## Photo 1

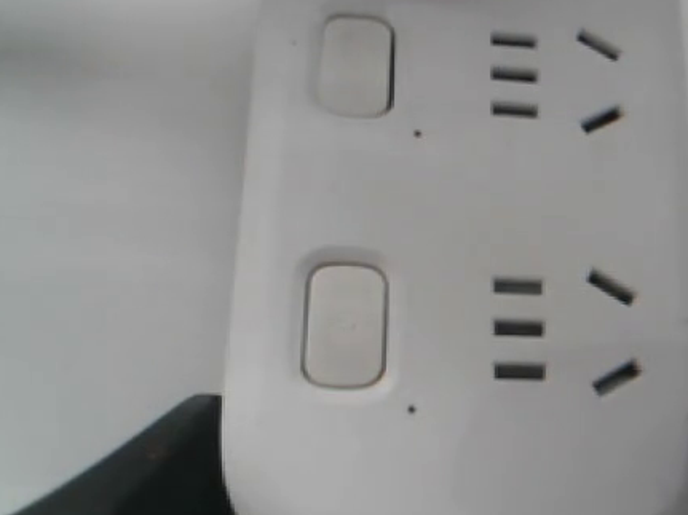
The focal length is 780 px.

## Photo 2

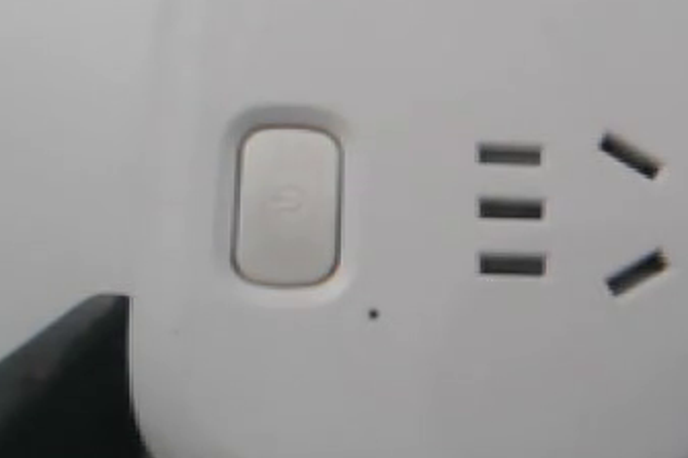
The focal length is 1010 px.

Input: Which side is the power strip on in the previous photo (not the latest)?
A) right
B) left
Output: A
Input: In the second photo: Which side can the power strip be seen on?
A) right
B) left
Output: A
